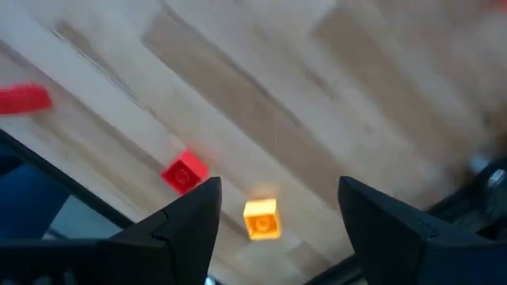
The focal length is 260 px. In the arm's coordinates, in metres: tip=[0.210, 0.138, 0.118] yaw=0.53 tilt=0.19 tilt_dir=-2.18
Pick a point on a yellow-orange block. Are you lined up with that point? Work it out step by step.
Yellow-orange block: at (261, 218)
Where the gripper would land: (296, 103)
Offset right in the picture ≈ -0.025 m
Offset up in the picture ≈ -0.113 m
Picture right, in the arm's axes = (cos(yaw), sin(yaw)) = (cos(0.53), sin(0.53)) = (0.863, 0.506)
Picture up, in the arm's axes = (-sin(yaw), cos(yaw)) = (-0.506, 0.863)
Move = offset right × picture right + offset up × picture up = -0.025 × (0.863, 0.506) + (-0.113) × (-0.506, 0.863) = (0.036, -0.110) m
Target = tip + move = (0.210, 0.138) + (0.036, -0.110) = (0.246, 0.028) m
Length of the move = √(0.036² + (-0.110)²) = 0.116 m
Lined up (within 0.02 m)? 0.116 ≥ 0.02, so no
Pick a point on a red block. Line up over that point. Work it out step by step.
Red block: at (184, 172)
Where the gripper would land: (296, 103)
Offset right in the picture ≈ -0.101 m
Offset up in the picture ≈ -0.068 m
Picture right, in the arm's axes = (cos(yaw), sin(yaw)) = (cos(0.53), sin(0.53)) = (0.863, 0.506)
Picture up, in the arm's axes = (-sin(yaw), cos(yaw)) = (-0.506, 0.863)
Move = offset right × picture right + offset up × picture up = -0.101 × (0.863, 0.506) + (-0.068) × (-0.506, 0.863) = (-0.053, -0.110) m
Target = tip + move = (0.210, 0.138) + (-0.053, -0.110) = (0.157, 0.028) m
Length of the move = √((-0.053)² + (-0.110)²) = 0.122 m
Lined up to begin with (within 0.02 m)? 0.122 ≥ 0.02, so no
